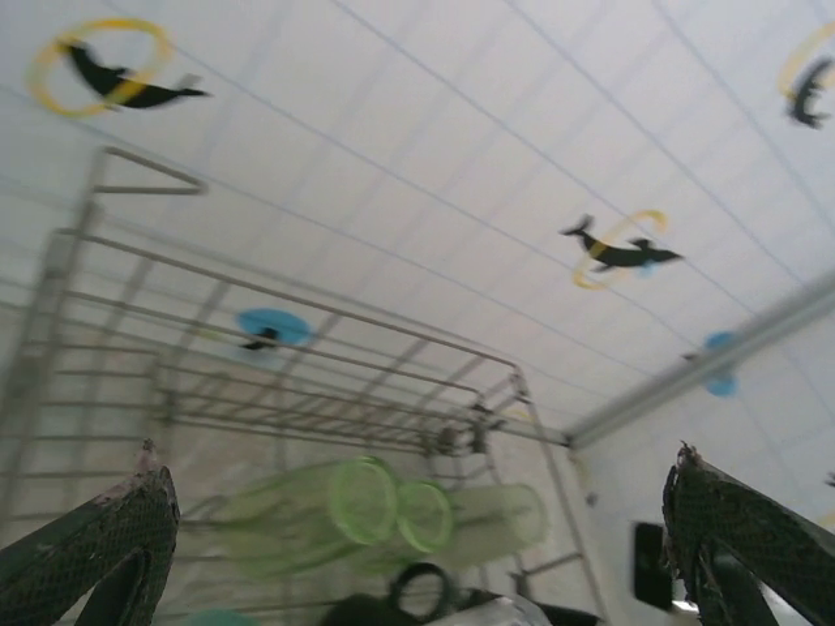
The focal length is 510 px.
<question>If the dish rack at [128, 355] gets towed away from the middle of the image, which side goes first, right or left?
Options: left | right</question>
<answer>left</answer>
<question>A hand reaching in from which edge of the photo is less likely to knock the dish rack at [128, 355], left or right?
Options: right | left</question>
<answer>right</answer>
